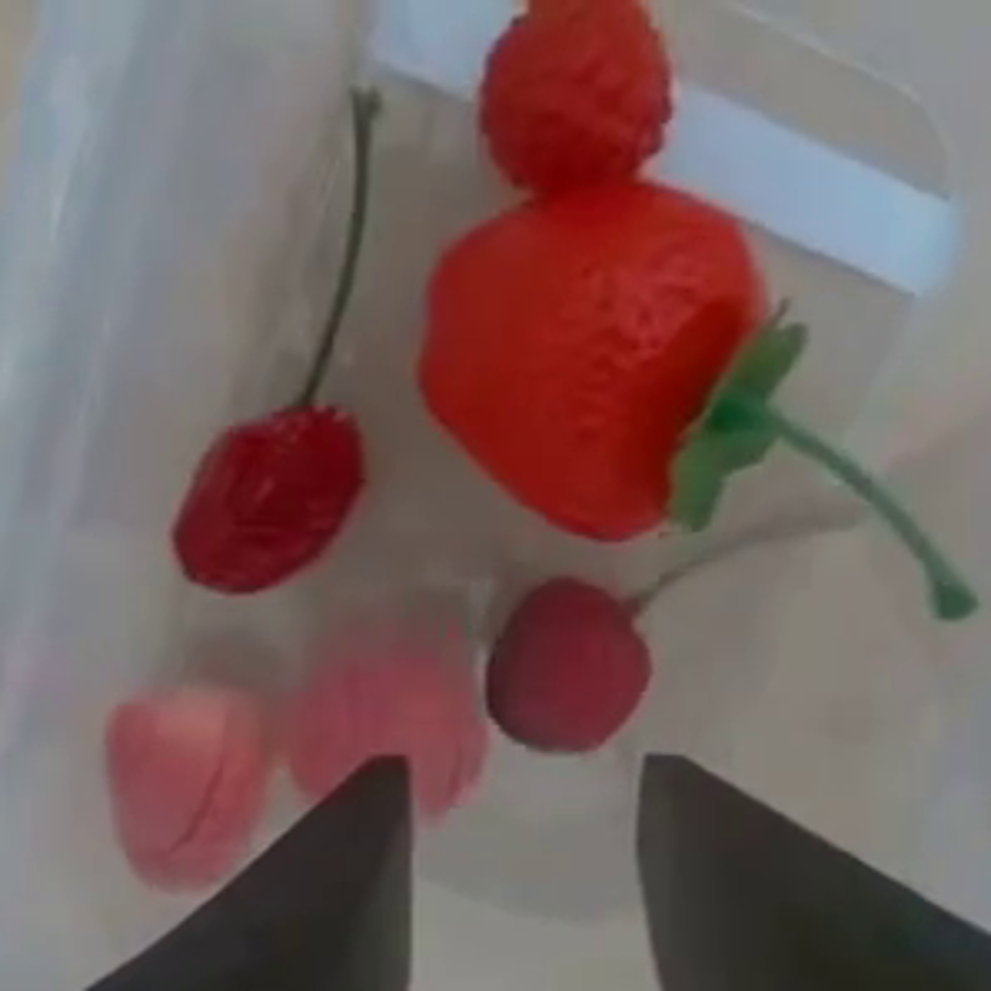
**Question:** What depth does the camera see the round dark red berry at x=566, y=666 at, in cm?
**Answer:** The camera is separated from the round dark red berry at x=566, y=666 by 15.1 cm.

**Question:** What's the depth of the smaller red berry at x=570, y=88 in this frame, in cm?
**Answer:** From the lens, the smaller red berry at x=570, y=88 is about 12.2 cm away.

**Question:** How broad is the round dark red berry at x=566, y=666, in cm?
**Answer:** The round dark red berry at x=566, y=666 is approximately 2.2 cm in width.

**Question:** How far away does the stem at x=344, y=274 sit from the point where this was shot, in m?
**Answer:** Relative to the camera, the stem at x=344, y=274 sits at a depth of 0.148 m.

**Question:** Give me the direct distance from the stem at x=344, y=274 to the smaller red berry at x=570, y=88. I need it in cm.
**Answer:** A straight line from the stem at x=344, y=274 to the smaller red berry at x=570, y=88 would be 4.1 cm long.

